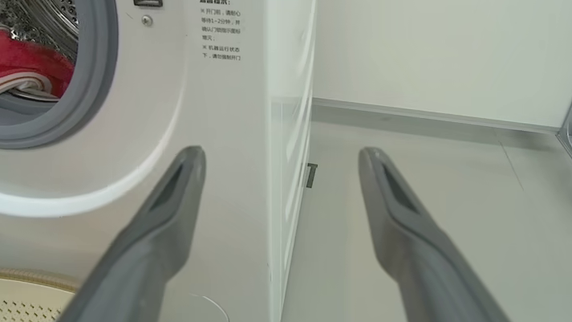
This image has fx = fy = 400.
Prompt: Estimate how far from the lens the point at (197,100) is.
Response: Somewhere near 30.5 cm.

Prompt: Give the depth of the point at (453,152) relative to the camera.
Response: I'd say 93.2 cm.

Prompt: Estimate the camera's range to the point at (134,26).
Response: 29.4 cm, roughly.

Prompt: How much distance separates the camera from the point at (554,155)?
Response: It's 93.1 cm away.

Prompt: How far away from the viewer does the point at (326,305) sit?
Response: That's 59.7 cm.

